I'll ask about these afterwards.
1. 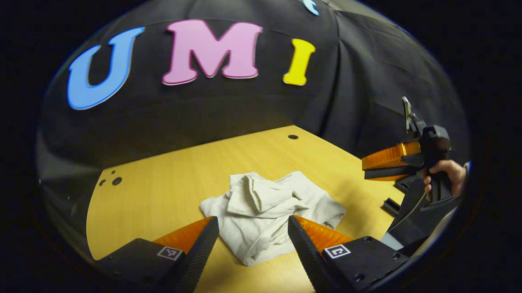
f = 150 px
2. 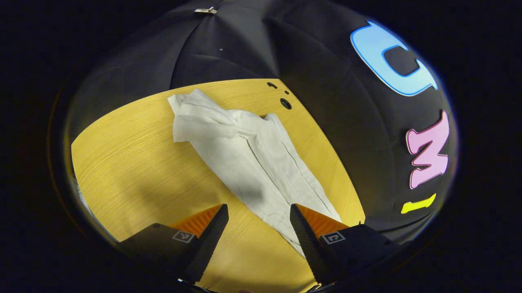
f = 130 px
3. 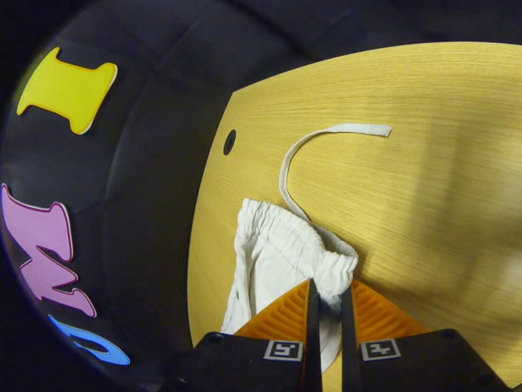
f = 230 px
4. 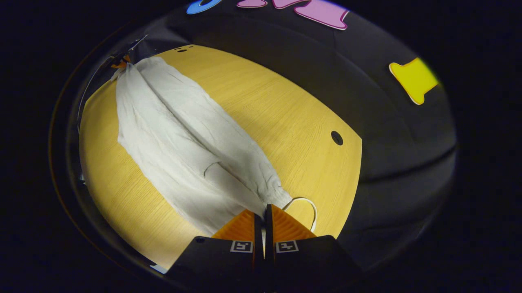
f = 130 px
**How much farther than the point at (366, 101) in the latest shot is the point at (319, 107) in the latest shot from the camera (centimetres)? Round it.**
12

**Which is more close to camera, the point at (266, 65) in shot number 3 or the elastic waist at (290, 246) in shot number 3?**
elastic waist at (290, 246) in shot number 3

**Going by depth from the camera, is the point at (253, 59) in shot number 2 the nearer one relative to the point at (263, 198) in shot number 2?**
No

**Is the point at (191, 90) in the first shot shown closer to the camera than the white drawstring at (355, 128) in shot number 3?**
No

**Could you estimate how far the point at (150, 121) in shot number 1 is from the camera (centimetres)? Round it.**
35

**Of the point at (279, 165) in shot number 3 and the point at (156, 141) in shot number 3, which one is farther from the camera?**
point at (156, 141) in shot number 3

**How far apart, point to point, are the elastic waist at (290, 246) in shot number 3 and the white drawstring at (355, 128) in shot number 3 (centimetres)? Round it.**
12

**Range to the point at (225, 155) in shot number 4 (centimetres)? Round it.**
21

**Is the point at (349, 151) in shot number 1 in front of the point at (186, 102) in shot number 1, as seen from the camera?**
No

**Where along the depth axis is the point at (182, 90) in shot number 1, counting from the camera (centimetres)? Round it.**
35

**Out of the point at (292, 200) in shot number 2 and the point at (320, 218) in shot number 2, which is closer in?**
point at (320, 218) in shot number 2

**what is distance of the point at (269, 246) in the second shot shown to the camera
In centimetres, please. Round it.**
18

